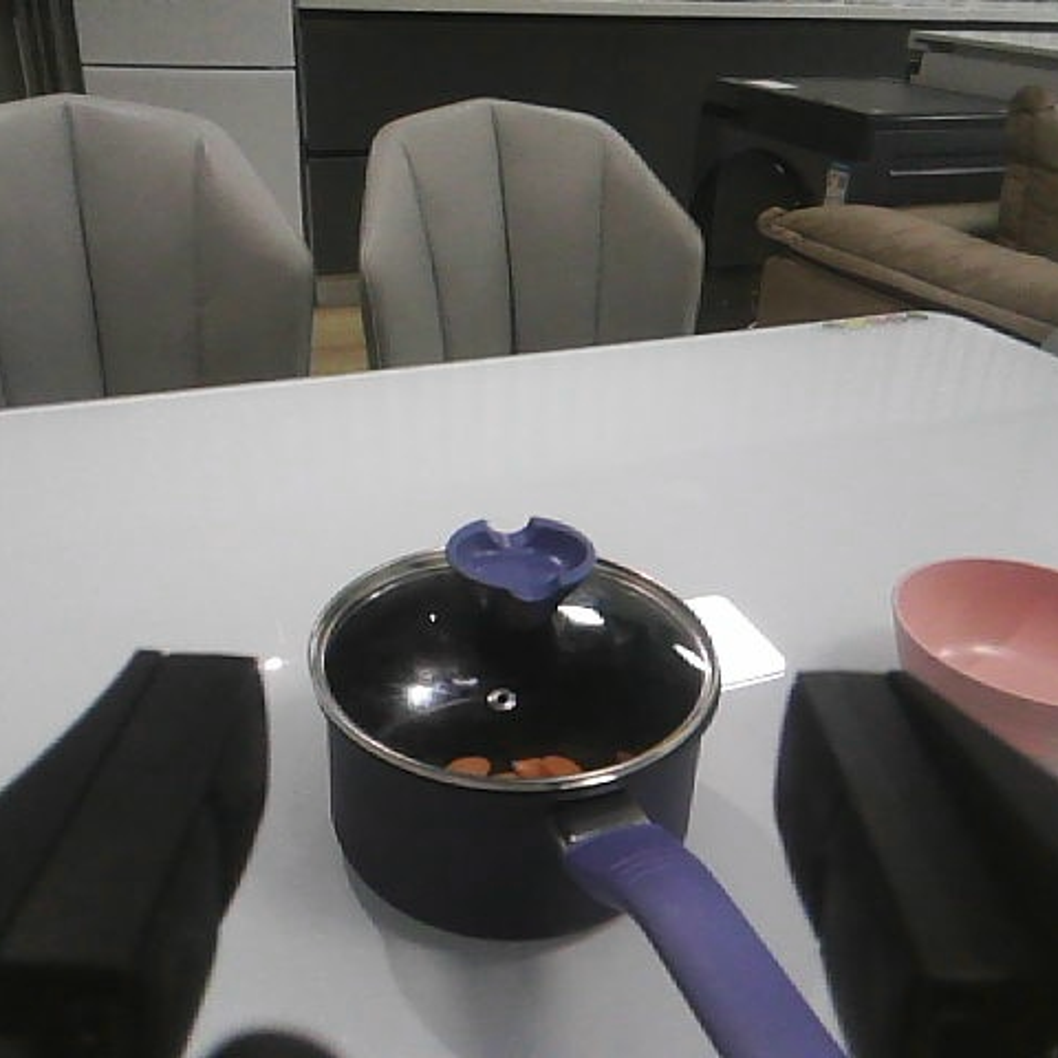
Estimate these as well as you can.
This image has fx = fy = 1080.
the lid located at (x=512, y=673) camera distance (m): 0.435
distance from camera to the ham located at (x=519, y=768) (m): 0.400
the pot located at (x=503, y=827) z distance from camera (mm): 392
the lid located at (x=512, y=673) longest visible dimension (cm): 16.8
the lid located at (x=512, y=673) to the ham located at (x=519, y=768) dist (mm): 45
